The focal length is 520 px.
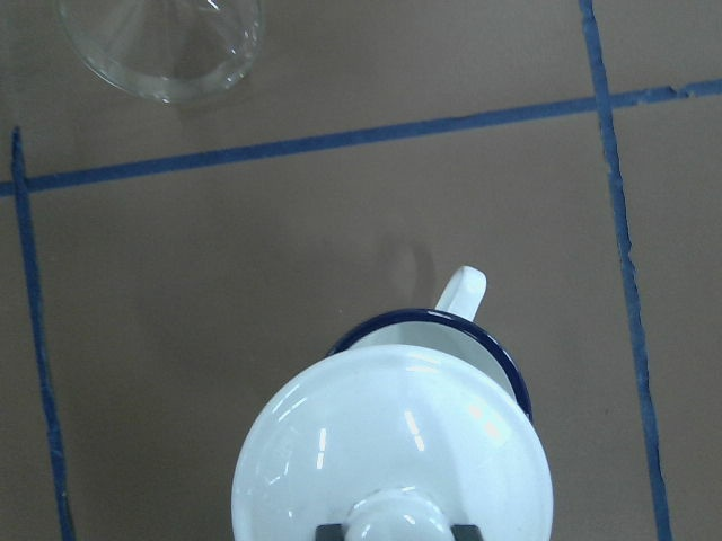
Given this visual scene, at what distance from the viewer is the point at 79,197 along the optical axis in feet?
1.171

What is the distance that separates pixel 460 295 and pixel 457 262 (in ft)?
0.234

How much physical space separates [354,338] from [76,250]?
0.219 meters

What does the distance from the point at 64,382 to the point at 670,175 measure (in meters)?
0.434

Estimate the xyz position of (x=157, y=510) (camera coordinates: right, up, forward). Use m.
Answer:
(-0.137, -0.160, 0.352)

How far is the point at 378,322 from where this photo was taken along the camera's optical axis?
10.32 inches

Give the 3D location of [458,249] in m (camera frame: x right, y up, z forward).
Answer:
(0.066, 0.016, 0.354)

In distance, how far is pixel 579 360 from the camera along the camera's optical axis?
35.3 cm

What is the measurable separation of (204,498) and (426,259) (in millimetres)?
219

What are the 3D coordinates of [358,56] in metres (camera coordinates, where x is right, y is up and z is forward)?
(-0.002, 0.147, 0.357)

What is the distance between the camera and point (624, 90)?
35.5cm

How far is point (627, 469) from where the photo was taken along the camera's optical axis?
35.2 centimetres

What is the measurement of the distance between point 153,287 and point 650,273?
1.102 feet

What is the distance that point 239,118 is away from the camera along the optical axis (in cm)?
35.7

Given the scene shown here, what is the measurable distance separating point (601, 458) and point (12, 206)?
0.435 metres

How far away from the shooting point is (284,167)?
35.6 centimetres

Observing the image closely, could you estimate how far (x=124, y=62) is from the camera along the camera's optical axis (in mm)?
358

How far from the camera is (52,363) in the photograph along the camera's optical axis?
1.165ft
